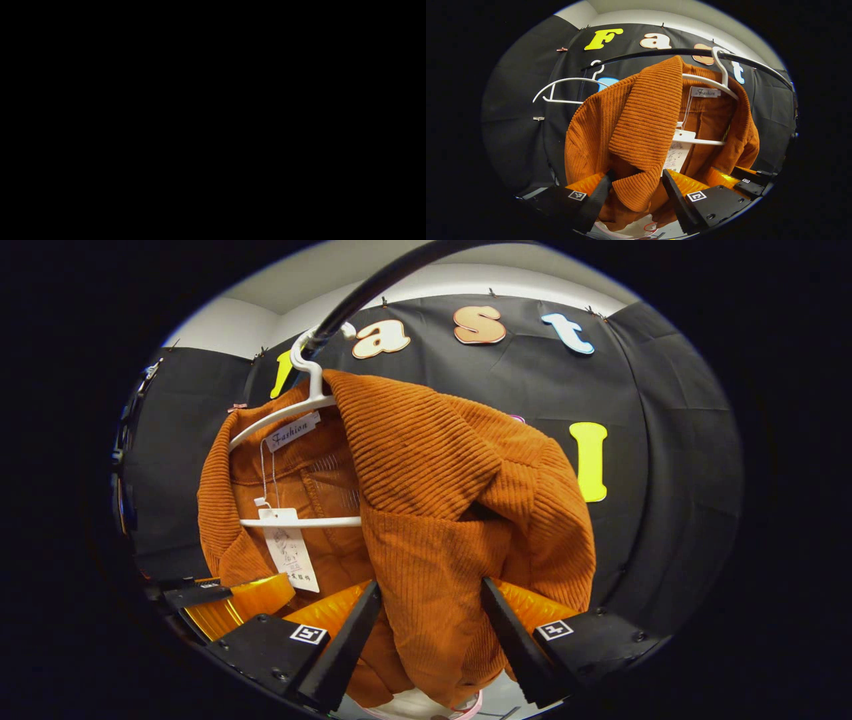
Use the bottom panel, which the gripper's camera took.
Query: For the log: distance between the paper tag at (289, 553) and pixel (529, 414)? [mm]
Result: About 677 mm
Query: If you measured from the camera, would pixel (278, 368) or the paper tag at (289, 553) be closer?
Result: The paper tag at (289, 553)
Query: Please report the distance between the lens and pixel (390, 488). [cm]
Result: About 10.8 cm
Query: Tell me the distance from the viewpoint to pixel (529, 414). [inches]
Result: About 22.0 in
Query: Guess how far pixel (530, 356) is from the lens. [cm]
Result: About 53.8 cm
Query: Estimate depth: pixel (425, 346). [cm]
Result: About 60.0 cm
